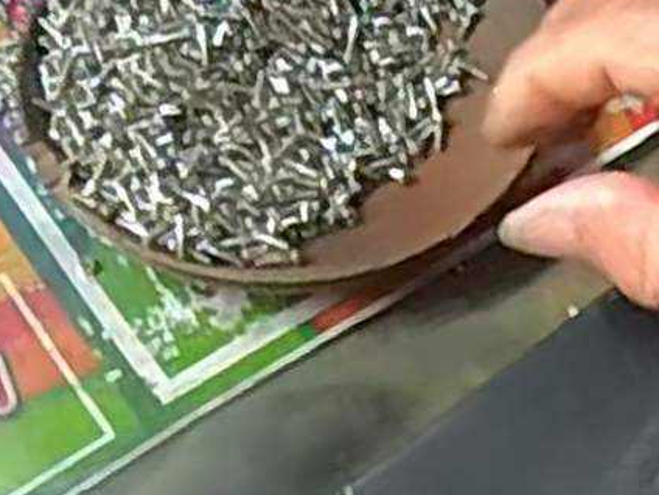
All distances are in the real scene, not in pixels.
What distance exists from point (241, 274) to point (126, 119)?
0.139 ft

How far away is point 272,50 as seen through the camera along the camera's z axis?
10.52 inches

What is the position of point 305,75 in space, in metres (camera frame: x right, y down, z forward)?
(-0.005, -0.038, 0.268)

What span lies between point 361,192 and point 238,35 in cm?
4.3

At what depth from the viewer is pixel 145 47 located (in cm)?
26.3

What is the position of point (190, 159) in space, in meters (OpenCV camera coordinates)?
(-0.028, -0.018, 0.255)

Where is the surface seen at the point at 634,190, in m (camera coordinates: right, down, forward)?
(0.053, -0.010, 0.208)

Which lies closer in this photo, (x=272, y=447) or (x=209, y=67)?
(x=272, y=447)

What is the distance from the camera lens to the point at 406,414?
0.24 metres

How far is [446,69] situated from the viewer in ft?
0.91

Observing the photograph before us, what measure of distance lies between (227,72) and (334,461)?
0.09m

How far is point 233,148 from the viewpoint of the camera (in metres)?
0.26

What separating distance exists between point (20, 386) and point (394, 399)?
0.242 feet

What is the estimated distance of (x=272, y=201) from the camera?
254mm

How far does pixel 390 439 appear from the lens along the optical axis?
239 mm

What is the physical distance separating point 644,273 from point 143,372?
10.2 cm

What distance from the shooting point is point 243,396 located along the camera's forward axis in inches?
9.59

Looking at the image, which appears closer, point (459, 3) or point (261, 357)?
point (261, 357)

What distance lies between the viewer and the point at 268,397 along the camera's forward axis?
243mm

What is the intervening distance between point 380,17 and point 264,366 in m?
0.09
